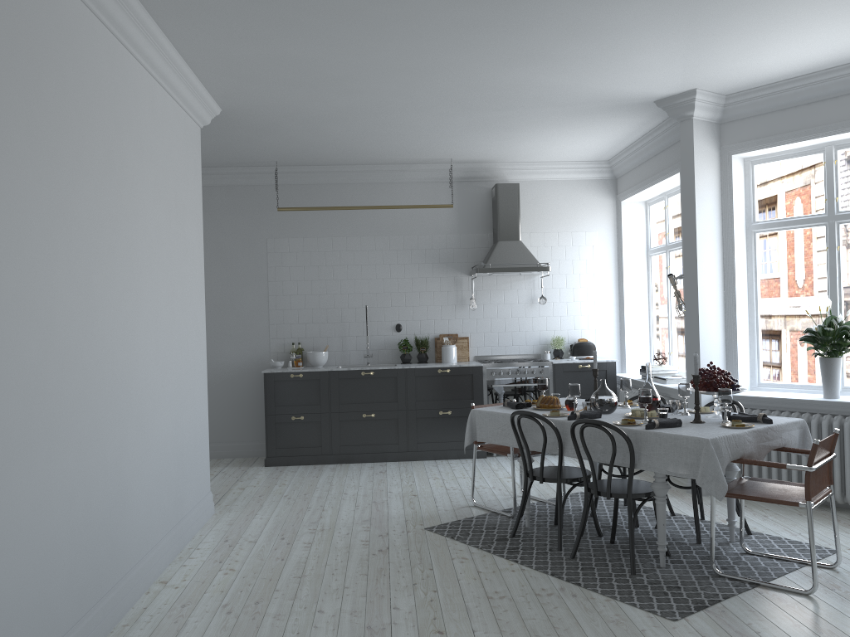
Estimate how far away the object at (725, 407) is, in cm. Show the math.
Endpoints: (724, 388), (726, 426)
True size ≈ 23.6 cm
Size in pixels = √((726 − 724)² + (426 − 388)²) = 38 px
Focal length ≈ 740 px
Distance = focal length × true size / size in pixels = 740 × 23.6 / 38 = 459.6 cm
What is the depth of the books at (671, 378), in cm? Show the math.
Endpoints: (653, 378), (685, 379)
True size ≈ 32.2 cm
Size in pixels = √((685 − 653)² + (379 − 378)²) = 32 px
Distance = focal length × true size / size in pixels = 740 × 32.2 / 32 = 744.6 cm
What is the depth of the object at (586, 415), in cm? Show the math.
Endpoints: (567, 416), (602, 414)
True size ≈ 23.1 cm
Size in pixels = √((602 − 567)² + (416 − 414)²) = 35 px
Distance = focal length × true size / size in pixels = 740 × 23.1 / 35 = 488.4 cm
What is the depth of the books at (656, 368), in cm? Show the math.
Endpoints: (640, 368), (677, 369)
True size ≈ 39.1 cm
Size in pixels = √((677 − 640)² + (369 − 368)²) = 37 px
Distance = focal length × true size / size in pixels = 740 × 39.1 / 37 = 782.0 cm
